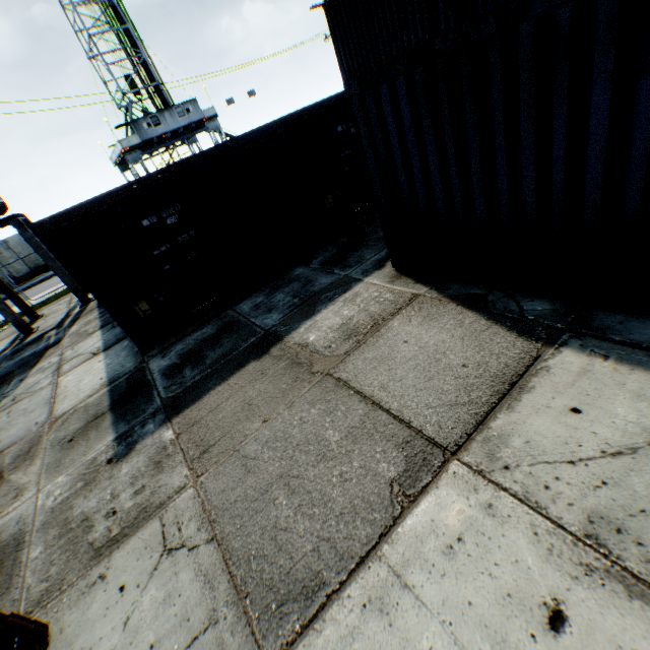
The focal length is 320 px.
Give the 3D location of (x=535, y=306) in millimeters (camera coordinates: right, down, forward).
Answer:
(2632, -235, 4059)

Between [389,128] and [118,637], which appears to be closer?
[118,637]

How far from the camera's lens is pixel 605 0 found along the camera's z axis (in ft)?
8.05

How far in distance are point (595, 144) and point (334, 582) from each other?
172 inches

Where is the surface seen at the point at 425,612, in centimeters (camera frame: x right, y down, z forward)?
(66, 191, 215)

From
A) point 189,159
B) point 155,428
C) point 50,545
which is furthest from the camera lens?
point 189,159

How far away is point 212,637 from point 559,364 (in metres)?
3.87

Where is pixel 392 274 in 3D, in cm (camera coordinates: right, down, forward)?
(125, -93, 601)

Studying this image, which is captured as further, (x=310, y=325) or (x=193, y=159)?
(x=193, y=159)

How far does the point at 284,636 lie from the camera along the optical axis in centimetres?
232

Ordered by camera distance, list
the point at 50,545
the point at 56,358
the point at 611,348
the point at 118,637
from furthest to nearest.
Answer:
the point at 56,358
the point at 50,545
the point at 611,348
the point at 118,637

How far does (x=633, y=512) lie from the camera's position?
2189mm

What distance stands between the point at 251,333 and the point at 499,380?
4.22m

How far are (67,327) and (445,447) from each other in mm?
12835

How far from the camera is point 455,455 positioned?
2920 mm

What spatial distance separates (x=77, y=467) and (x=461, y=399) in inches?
210

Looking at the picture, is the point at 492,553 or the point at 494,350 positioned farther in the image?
the point at 494,350

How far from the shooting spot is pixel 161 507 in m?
3.61

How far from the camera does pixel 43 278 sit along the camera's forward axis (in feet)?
82.3

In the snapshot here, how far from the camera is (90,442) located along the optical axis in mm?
5109

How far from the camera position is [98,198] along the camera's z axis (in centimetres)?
591

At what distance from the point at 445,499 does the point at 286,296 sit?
5.03 metres

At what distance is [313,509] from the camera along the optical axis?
2984 millimetres
